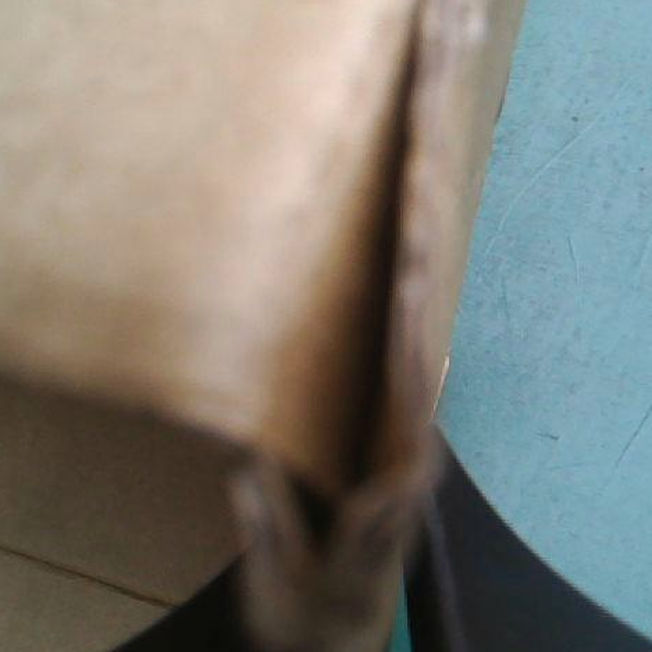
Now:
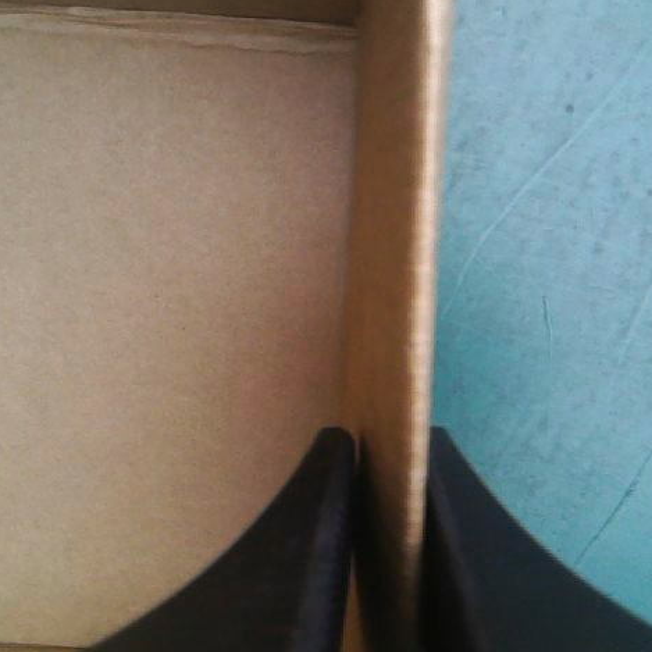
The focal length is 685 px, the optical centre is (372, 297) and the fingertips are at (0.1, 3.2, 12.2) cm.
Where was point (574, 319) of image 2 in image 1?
[594, 253]
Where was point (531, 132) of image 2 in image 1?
[549, 132]
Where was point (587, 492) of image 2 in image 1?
[622, 393]
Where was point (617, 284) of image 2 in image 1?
[626, 229]
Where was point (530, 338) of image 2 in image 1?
[560, 267]
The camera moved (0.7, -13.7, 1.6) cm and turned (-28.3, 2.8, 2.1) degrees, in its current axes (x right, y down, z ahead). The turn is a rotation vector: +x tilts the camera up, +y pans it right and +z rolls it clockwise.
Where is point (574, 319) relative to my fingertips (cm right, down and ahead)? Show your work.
Match in image 1: (594, 253)
Lens distortion: small
With the camera's turn undone = (594, 253) rotated by (28.3, -2.8, -2.1) degrees = (584, -136)
Shift in y = -136 - 319 = -455 px
Pixels from centre = -136 - 297 = -433 px
Depth = (focal length * move down - pixels from centre * move ahead) / shift = (685 * (-13.7) - (-433) * 1.6) / (-455) = (-9384.5 - (-692.8)) / (-455) = -8691.7 / (-455) = 19.1 cm
Right of the camera = (x - centre x) * depth / focal length = (574 - 372) * 19.1 / 685 = 5.6 cm
Down from the camera = (y - centre y) * depth / focal length = (319 - 297) * 19.1 / 685 = 0.6 cm
Offset = (right, down, depth) - fingertips = (5.6, 0.6, 19.1) - (0.1, 3.2, 12.2) = (5.5, -2.6, 6.9) cm
Between the fingers? no
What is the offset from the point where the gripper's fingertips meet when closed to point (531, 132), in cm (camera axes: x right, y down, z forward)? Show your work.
Match in image 1: (549, 132)
Lens distortion: small
With the camera's turn undone = (549, 132) rotated by (28.3, -2.8, -2.1) degrees = (546, -319)
Shift in y = -319 - 132 = -451 px
Pixels from centre = -319 - 297 = -616 px
Depth = (focal length * move down - pixels from centre * move ahead) / shift = (685 * (-13.7) - (-616) * 1.6) / (-451) = (-9384.5 - (-985.6)) / (-451) = -8398.9 / (-451) = 18.6 cm
Right of the camera = (x - centre x) * depth / focal length = (531 - 372) * 18.6 / 685 = 4.3 cm
Down from the camera = (y - centre y) * depth / focal length = (132 - 297) * 18.6 / 685 = -4.5 cm
Offset = (right, down, depth) - fingertips = (4.3, -4.5, 18.6) - (0.1, 3.2, 12.2) = (4.2, -7.7, 6.4) cm
Between the fingers? no
